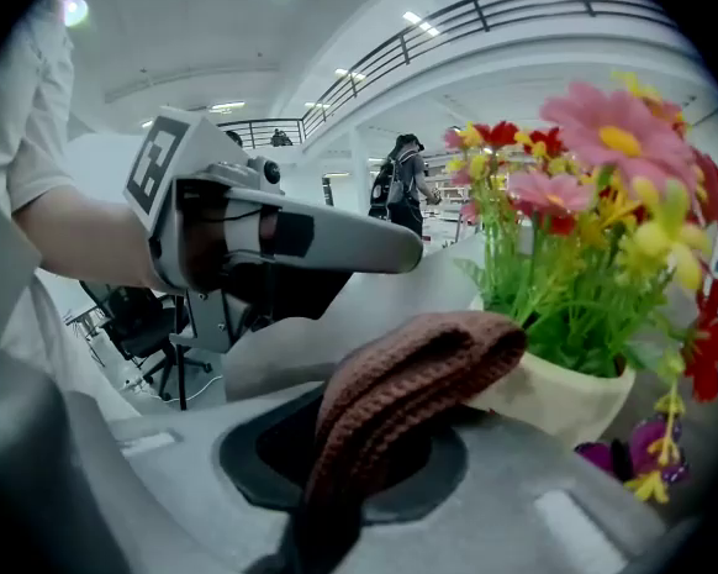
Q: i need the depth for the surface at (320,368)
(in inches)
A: About 6.8 in
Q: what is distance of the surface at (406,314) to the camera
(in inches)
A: About 9.4 in
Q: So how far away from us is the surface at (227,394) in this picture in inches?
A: About 5.7 in
